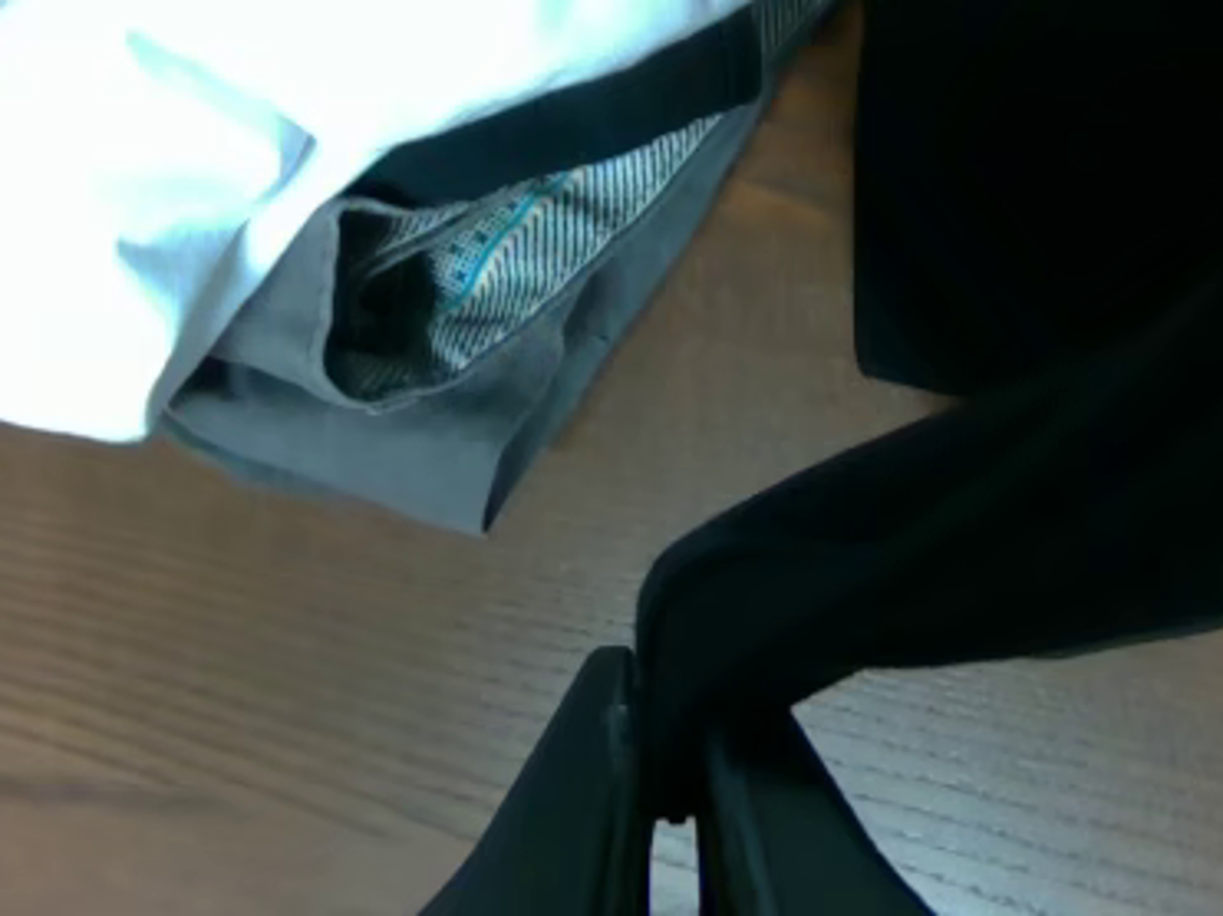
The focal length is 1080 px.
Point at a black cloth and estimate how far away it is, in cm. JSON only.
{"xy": [595, 120], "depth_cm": 20.9}
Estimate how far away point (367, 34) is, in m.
0.176
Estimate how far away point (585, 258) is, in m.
0.232
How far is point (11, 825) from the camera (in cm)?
31.7
